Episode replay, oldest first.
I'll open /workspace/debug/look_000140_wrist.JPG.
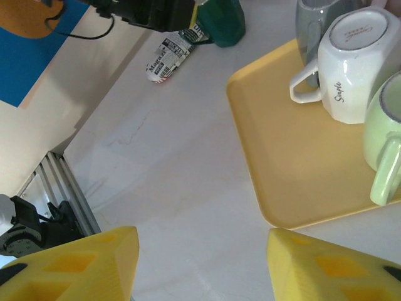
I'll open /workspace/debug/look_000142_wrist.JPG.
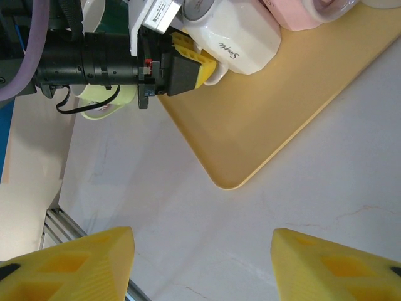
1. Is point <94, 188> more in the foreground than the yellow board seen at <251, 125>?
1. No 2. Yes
1
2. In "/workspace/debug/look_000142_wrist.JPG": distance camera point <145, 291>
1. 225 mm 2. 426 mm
2
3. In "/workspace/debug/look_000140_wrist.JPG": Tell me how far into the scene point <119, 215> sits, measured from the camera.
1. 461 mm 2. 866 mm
1
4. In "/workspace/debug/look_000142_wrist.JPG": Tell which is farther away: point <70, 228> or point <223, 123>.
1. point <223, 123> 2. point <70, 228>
2
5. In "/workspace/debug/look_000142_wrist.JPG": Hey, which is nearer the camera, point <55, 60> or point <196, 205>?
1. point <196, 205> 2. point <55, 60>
2
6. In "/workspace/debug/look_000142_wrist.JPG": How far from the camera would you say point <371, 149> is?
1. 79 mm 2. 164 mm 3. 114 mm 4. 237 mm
4
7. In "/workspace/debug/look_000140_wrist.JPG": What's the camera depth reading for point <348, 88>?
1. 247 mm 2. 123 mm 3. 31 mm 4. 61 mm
1
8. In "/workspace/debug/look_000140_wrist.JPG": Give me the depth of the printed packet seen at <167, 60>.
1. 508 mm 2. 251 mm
1
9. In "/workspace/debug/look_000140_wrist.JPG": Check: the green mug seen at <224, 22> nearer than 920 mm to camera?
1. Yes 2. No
1
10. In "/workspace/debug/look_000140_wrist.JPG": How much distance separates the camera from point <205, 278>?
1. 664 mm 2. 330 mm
2
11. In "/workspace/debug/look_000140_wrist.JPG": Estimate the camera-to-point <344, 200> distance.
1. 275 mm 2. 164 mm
1
